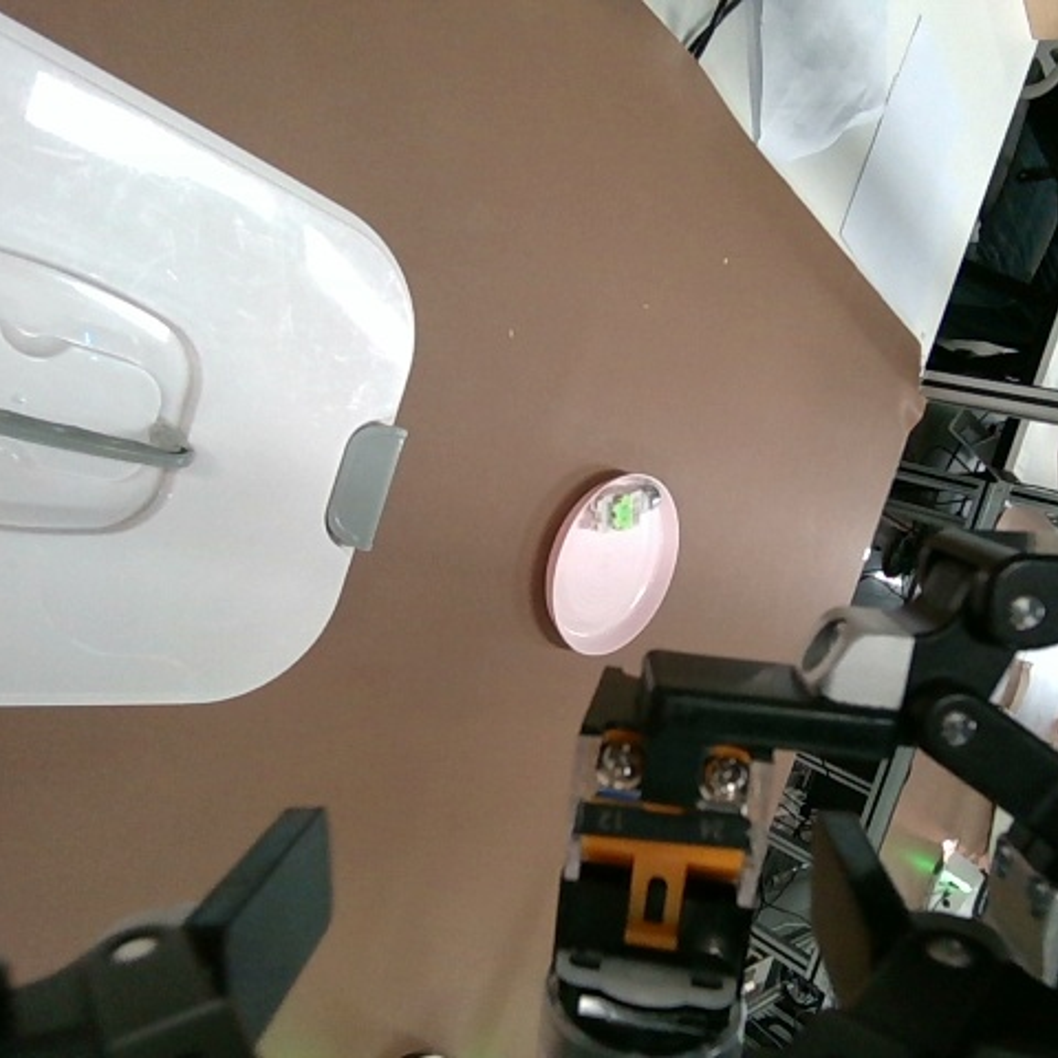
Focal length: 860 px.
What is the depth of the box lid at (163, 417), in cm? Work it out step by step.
True size ≈ 24.7 cm
Edges: (163, 106), (163, 704)
Size in pixels = 704 − 106 = 598 px
Distance = focal length × true size / size in pixels = 860 × 24.7 / 598 = 35.5 cm
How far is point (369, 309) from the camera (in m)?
0.400
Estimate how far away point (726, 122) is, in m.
0.799
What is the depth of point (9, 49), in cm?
27.6
